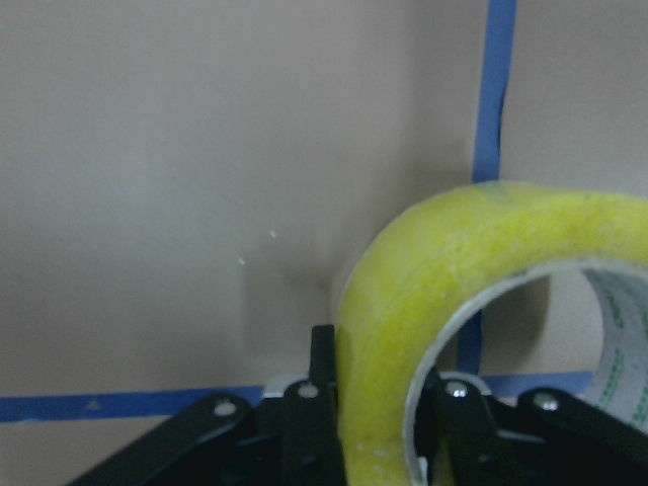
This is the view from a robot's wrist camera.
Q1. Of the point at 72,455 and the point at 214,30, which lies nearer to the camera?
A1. point at 214,30

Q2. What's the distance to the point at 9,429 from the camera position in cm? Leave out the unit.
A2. 17.6

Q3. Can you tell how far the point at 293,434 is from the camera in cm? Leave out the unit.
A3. 9.2

